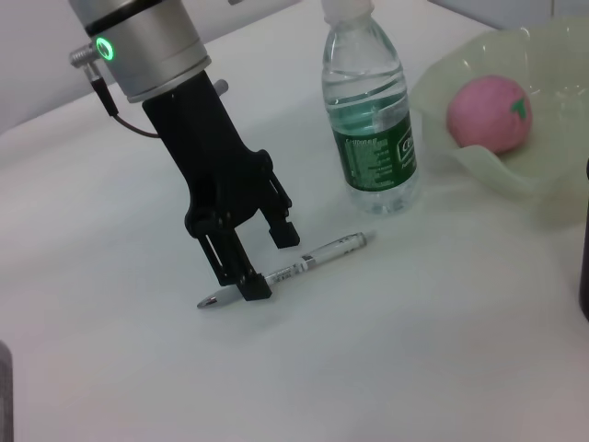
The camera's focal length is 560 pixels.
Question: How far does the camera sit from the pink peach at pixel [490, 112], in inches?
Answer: Around 17.4 inches.

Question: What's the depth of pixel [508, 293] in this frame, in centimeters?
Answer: Roughly 37.2 centimeters from the viewpoint.

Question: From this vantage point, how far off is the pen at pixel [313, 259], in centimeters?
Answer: Its depth is about 42.9 centimeters.

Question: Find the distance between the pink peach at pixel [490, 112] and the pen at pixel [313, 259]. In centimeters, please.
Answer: Around 18.1 centimeters, point to point.

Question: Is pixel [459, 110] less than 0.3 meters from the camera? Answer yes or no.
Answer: no

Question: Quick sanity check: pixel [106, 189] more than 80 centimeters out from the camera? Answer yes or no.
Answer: no

